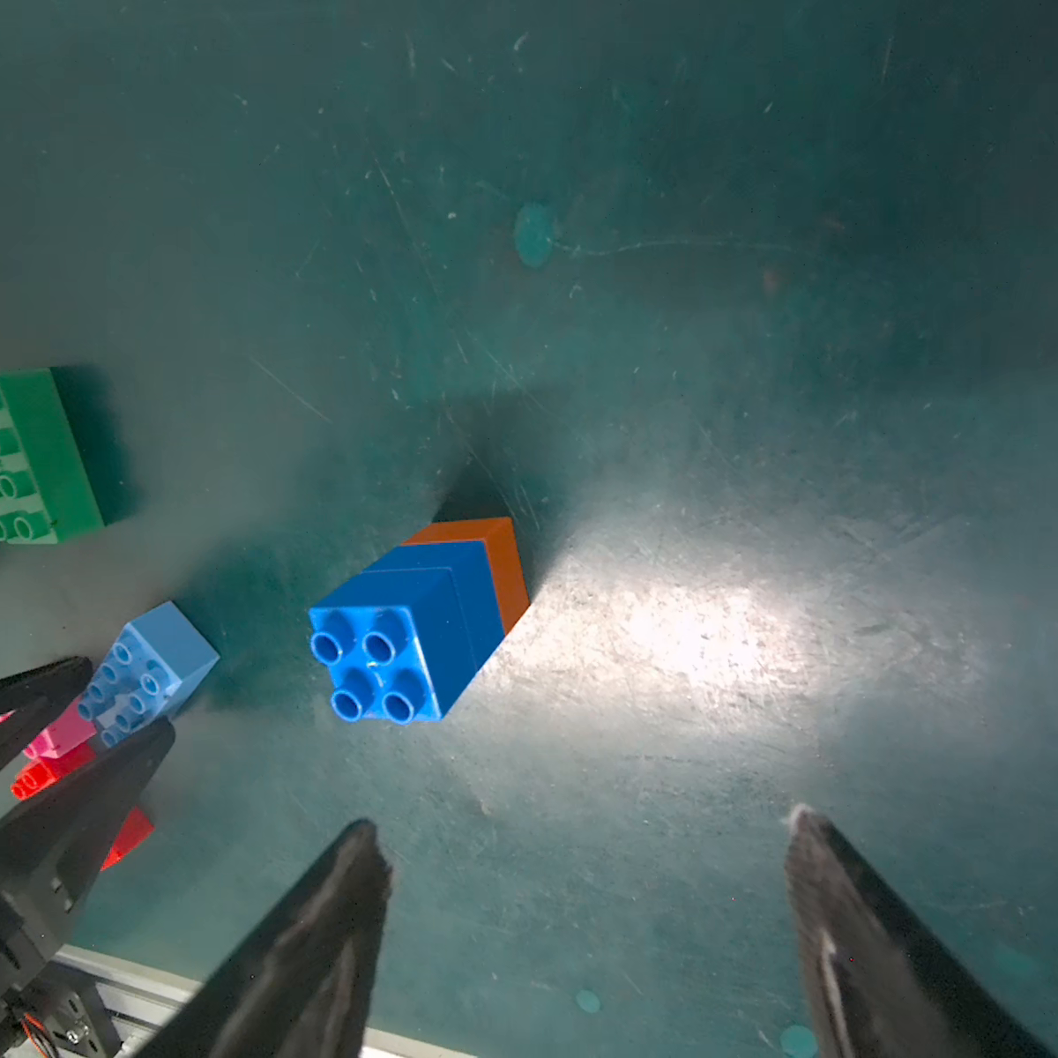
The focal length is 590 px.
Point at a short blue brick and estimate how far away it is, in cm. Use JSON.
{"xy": [391, 641], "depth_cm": 14.5}
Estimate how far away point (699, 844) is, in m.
0.212
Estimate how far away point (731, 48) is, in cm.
14.2
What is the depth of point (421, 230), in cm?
17.9
